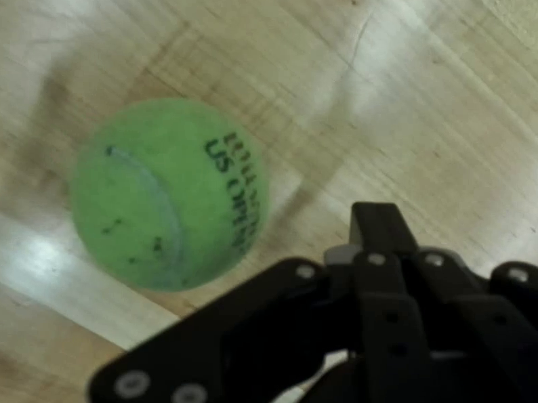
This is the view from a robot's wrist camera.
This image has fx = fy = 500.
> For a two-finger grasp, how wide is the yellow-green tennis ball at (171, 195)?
Just about 6 cm.
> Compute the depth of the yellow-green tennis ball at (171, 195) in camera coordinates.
Roughly 14 cm from the viewpoint.
